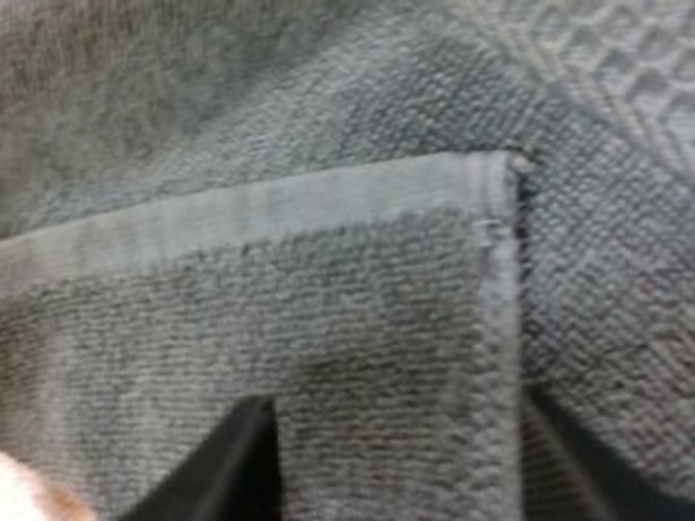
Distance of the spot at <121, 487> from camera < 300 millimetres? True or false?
true
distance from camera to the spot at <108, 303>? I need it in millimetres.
165
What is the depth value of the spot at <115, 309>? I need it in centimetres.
16.4
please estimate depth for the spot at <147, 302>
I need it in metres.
0.157
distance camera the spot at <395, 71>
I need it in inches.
4.7
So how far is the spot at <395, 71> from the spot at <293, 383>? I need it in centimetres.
6.6
